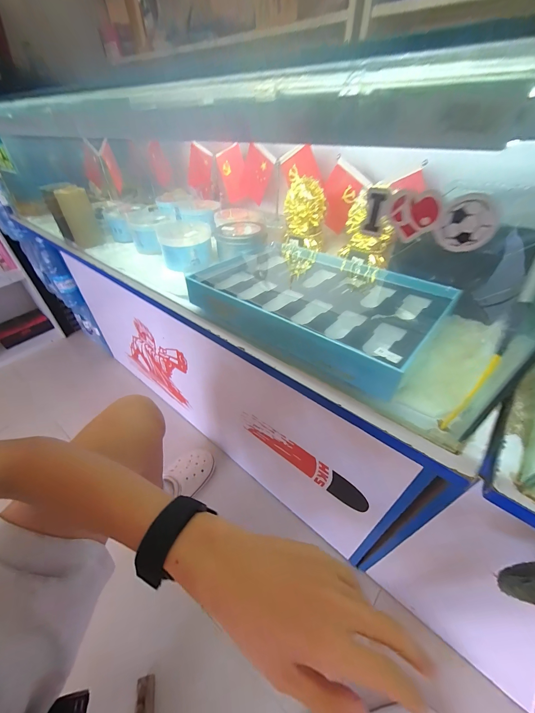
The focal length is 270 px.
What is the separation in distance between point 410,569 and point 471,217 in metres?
0.62

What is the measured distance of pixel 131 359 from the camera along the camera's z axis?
1073 mm

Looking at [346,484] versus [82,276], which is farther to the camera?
[82,276]

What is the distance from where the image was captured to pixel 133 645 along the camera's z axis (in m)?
0.54

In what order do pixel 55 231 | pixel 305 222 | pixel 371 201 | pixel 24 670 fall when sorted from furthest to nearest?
pixel 55 231, pixel 305 222, pixel 24 670, pixel 371 201

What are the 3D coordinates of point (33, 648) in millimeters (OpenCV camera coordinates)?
(-258, 322, 280)

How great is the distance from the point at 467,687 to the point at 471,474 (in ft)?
2.15

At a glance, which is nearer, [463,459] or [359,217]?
[463,459]

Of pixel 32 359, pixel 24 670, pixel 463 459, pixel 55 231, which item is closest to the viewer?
pixel 463 459

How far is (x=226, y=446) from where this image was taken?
2.837 feet

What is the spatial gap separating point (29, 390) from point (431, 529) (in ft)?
5.25

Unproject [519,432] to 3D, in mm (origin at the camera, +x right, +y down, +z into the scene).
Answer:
(224, 69, 249)

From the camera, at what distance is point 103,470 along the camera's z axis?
25.7 cm

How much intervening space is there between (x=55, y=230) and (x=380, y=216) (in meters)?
0.80

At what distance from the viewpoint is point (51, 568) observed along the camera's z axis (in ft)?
0.96

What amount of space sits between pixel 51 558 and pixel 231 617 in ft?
0.84

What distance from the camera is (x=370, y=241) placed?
1.517 ft

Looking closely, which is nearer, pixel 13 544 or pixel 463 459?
pixel 463 459

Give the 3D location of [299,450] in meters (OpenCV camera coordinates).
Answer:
(0.063, 0.189, 0.541)

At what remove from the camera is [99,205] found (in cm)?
76.5

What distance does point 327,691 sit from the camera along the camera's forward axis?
0.552 ft

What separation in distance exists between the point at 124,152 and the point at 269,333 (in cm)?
82.3

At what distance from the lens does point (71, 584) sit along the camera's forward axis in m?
0.31
